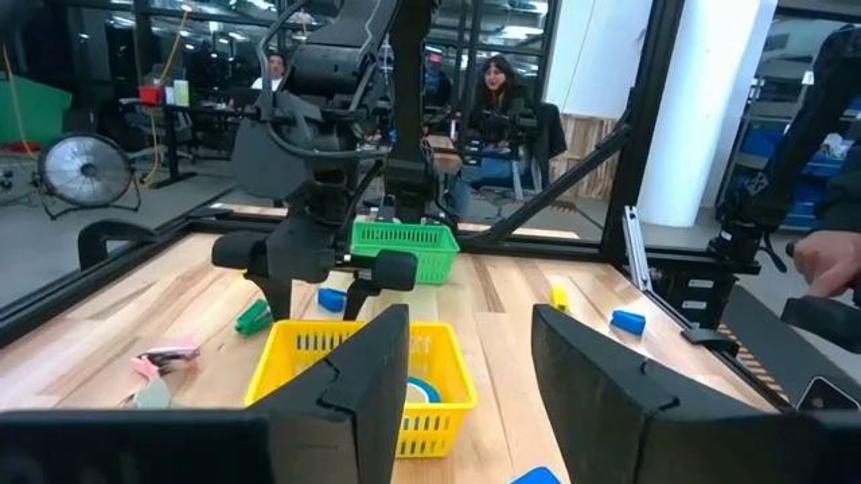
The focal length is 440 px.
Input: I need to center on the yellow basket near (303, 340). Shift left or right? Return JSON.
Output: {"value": "left"}
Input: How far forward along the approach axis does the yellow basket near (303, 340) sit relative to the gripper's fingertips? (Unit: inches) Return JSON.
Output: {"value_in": 8.9}
